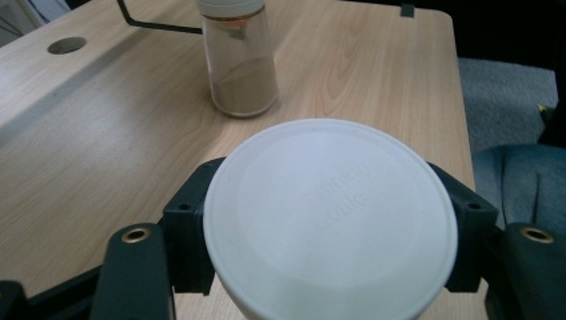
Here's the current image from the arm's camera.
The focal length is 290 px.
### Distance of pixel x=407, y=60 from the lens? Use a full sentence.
In this image, the depth of pixel x=407, y=60 is roughly 41 cm.

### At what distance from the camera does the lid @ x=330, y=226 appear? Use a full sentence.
Along the camera's viewing axis, the lid @ x=330, y=226 is 7 cm out.

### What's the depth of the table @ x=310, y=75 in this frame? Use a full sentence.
The estimated depth of the table @ x=310, y=75 from the camera is 39 cm.

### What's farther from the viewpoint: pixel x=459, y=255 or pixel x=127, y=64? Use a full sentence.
Of pixel x=459, y=255 and pixel x=127, y=64, the one farther from the camera is pixel x=127, y=64.

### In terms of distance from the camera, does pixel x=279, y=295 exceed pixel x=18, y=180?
No.

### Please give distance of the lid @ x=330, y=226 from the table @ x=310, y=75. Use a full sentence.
Measured in 3D, the distance from the lid @ x=330, y=226 to the table @ x=310, y=75 is 34 cm.

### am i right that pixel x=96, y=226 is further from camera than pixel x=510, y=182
No.

